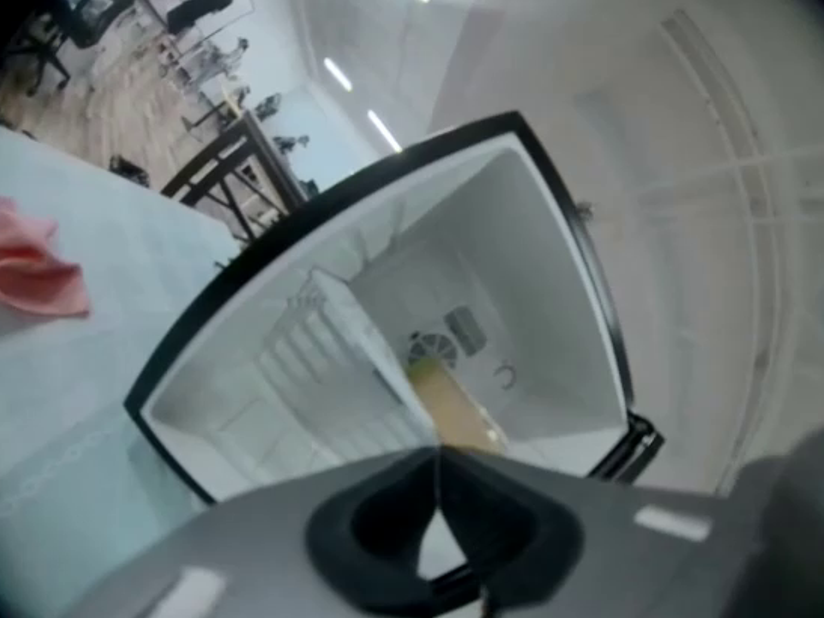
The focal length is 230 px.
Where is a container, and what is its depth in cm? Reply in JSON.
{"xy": [455, 410], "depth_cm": 21.1}
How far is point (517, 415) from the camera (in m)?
0.384
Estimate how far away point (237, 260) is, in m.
0.119
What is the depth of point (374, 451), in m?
0.375
